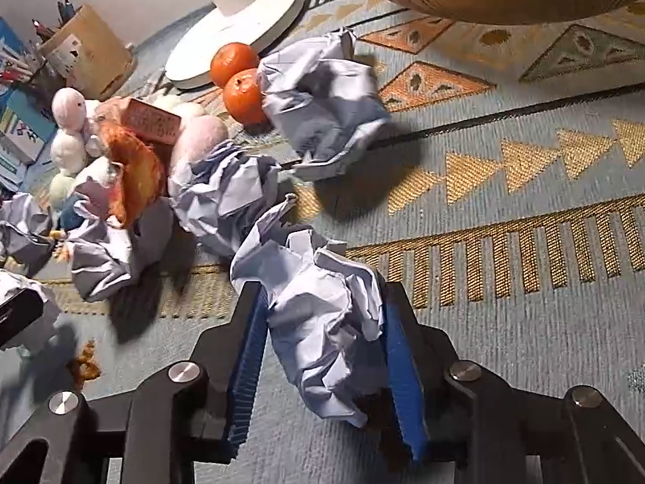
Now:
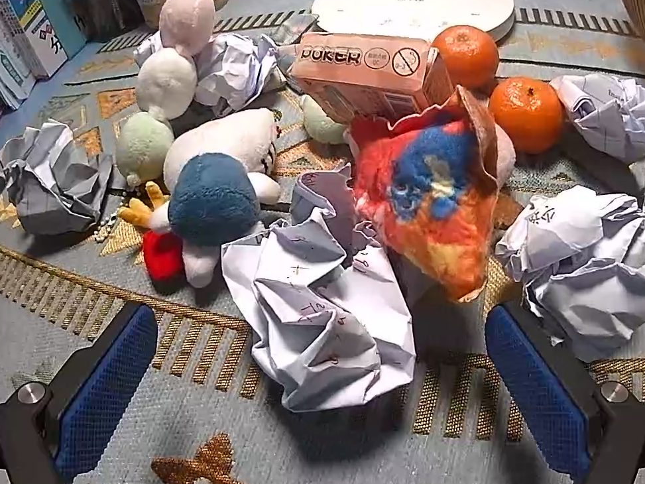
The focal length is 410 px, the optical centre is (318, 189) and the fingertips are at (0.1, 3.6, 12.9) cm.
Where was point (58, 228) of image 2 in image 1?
[35, 255]
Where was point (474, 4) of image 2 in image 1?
[261, 15]
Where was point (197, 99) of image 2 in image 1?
[89, 155]
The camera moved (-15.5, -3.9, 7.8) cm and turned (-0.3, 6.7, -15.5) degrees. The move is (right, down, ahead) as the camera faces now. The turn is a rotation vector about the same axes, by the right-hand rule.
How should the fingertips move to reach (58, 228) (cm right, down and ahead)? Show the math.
Same point in image 1: (35, 255)
Lens distortion: too large to triangulate
Depth ≈ 19.5 cm
Right of the camera ≈ -14.6 cm
Down from the camera ≈ 2.2 cm
From the fingertips = (right, down, depth) − fingertips = (-14.6, 2.2, 19.5) − (0.1, 3.6, 12.9) = (-14.7, -1.4, 6.6) cm
Between the fingers? no
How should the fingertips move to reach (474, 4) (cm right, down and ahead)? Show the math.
Same point in image 1: (261, 15)
Lens distortion: too large to triangulate
Depth ≈ 26.0 cm
Right of the camera ≈ 11.3 cm
Down from the camera ≈ -13.4 cm
From the fingertips = (right, down, depth) − fingertips = (11.3, -13.4, 26.0) − (0.1, 3.6, 12.9) = (11.2, -17.0, 13.1) cm
Between the fingers? no
